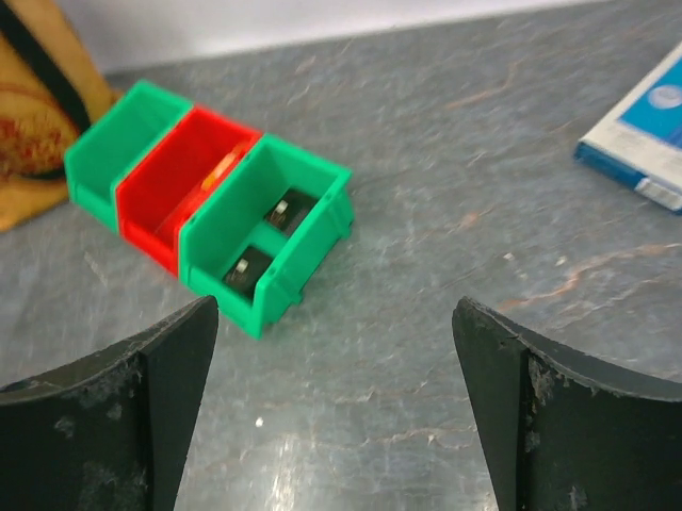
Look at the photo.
the spot at [363, 185] to the spot at [377, 454] dist (mm):
287
distance from camera to the spot at [363, 185] (mm):
491
the spot at [640, 94] distance from the spot at [245, 70] (mm):
523
dist the spot at [19, 106] to the spot at [171, 199] (mm):
192
distant one of the spot at [245, 70], the spot at [651, 101]:
spot at [245, 70]
range to the spot at [171, 199] (mm):
527
the spot at [640, 94] distance from lens (mm):
425
the spot at [19, 106] depth from viewpoint (mm):
476
